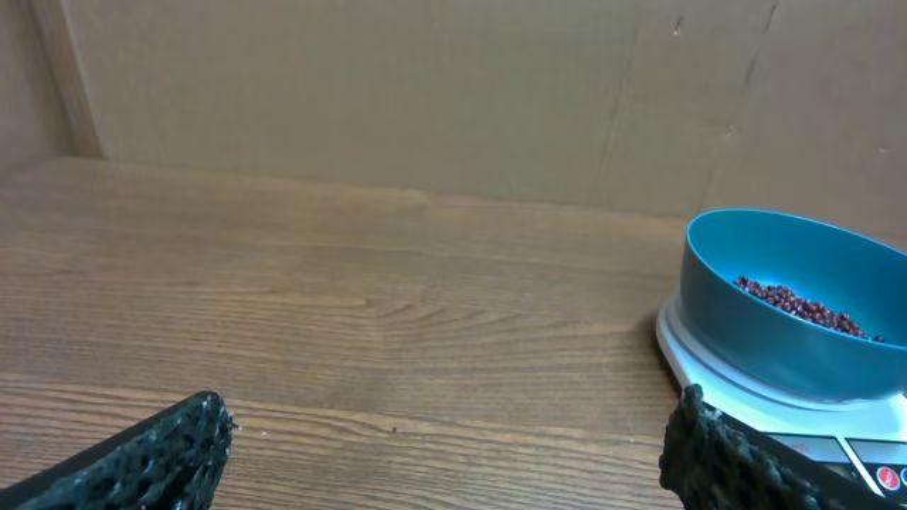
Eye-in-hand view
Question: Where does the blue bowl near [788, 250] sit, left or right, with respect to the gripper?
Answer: Right

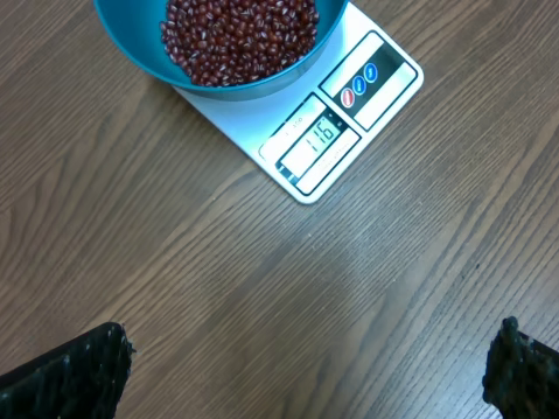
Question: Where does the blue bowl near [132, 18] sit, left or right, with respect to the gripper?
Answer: Left

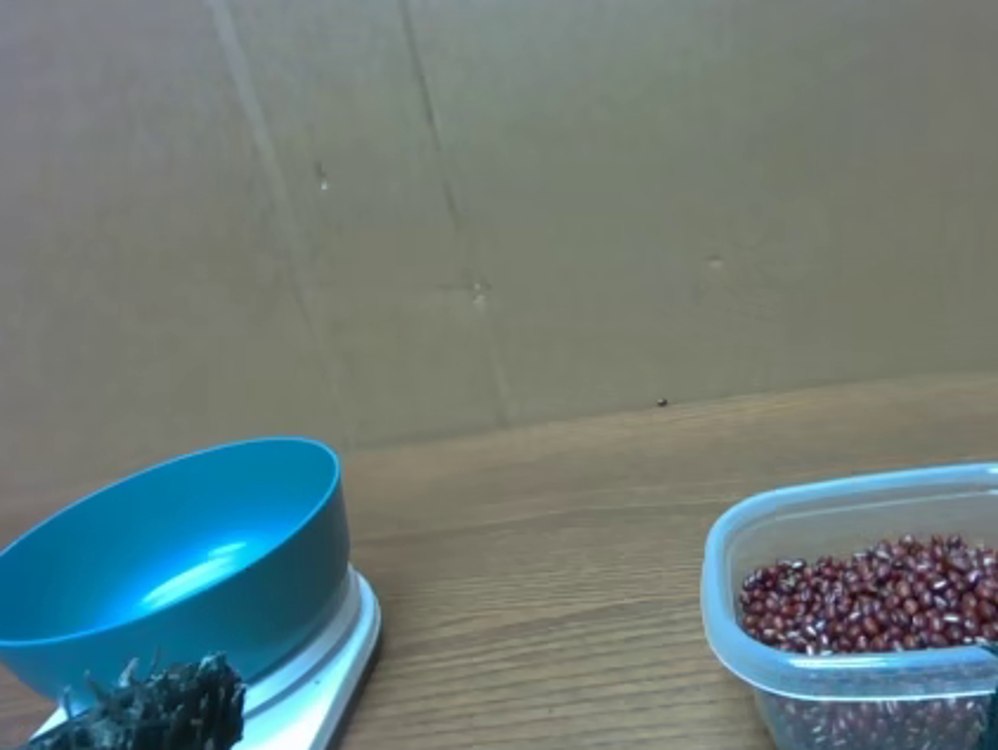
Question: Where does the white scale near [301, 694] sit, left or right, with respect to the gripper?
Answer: Left

